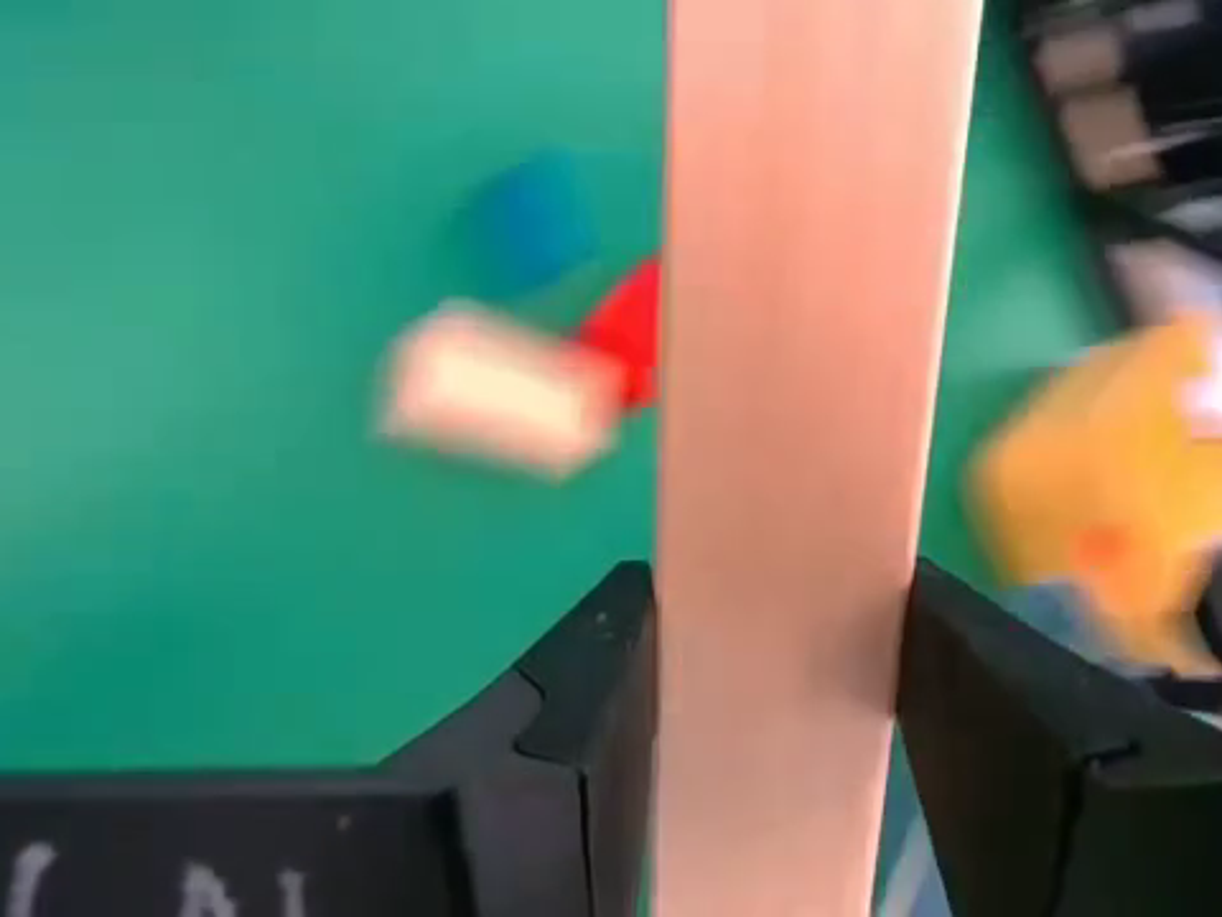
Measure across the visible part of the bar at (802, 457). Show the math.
Physical size ≈ 2.9 cm
Opposite edges: (660, 454), (925, 461)
Apparent size = √((925 − 660)² + (461 − 454)²) = 265 px
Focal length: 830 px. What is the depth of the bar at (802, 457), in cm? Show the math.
Depth = focal length × physical size / apparent size = 830 × 2.9 / 265 = 9.1 cm
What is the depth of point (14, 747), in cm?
16.1
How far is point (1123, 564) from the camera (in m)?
0.38
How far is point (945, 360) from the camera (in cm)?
42.2
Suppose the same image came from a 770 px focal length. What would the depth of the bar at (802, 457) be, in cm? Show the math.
Depth = focal length × physical size / apparent size = 770 × 2.9 / 265 = 8.4 cm
